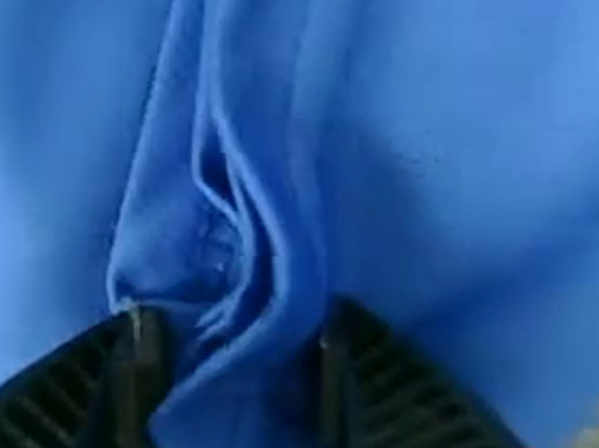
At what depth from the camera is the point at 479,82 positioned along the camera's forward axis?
12.2cm

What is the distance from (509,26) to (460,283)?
33mm

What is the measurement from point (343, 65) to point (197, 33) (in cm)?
2.0

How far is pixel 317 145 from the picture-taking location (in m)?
0.12

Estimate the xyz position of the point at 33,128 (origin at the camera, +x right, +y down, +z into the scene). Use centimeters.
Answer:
(-3.6, -1.3, 13.1)

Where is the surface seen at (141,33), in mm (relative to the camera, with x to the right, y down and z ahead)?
(-21, -26, 129)

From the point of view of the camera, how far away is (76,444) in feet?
0.33

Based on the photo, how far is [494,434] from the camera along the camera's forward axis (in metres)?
0.10

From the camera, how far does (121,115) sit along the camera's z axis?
0.431 feet

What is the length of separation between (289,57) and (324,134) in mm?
11

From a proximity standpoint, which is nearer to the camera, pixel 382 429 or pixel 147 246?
pixel 382 429

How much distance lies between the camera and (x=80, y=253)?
136 millimetres

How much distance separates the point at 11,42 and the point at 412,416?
0.07 meters

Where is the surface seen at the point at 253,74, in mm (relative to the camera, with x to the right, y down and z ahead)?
(-6, -19, 122)

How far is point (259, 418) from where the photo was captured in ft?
0.43

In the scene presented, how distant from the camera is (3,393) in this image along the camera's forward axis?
106mm

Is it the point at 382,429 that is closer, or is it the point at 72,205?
the point at 382,429

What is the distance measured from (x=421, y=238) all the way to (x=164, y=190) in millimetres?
34

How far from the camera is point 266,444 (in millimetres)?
131

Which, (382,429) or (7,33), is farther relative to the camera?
(7,33)
